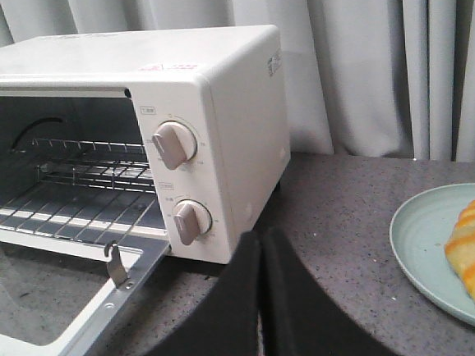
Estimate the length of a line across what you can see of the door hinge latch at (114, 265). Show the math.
Real size ≈ 3.9 cm
Edges: (107, 243), (121, 284)
Size in pixels = sqrt((121 - 107)^2 + (284 - 243)^2) = 43 px
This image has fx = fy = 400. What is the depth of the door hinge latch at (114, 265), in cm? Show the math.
Distance = focal length * real size / size in pixels = 400 * 3.9 / 43 = 36.3 cm
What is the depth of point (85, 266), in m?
0.44
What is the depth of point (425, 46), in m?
0.50
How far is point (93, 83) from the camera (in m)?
0.33
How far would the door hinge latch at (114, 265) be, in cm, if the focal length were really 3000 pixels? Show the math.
Distance = focal length * real size / size in pixels = 3000 * 3.9 / 43 = 272.1 cm
